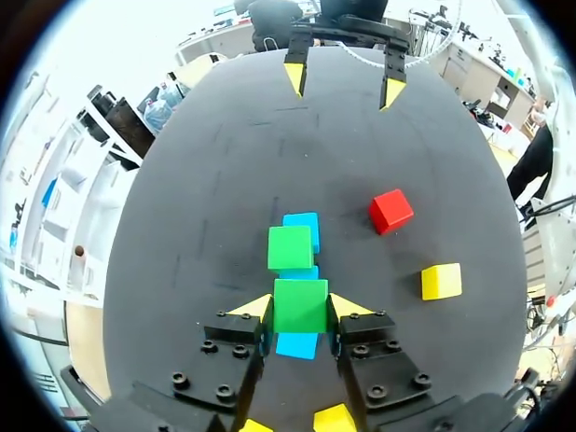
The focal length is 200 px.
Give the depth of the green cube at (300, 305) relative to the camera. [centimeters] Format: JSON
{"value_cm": 9.6}
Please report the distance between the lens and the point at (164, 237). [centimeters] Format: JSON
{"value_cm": 22.6}
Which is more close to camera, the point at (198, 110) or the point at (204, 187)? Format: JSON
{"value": "point at (204, 187)"}
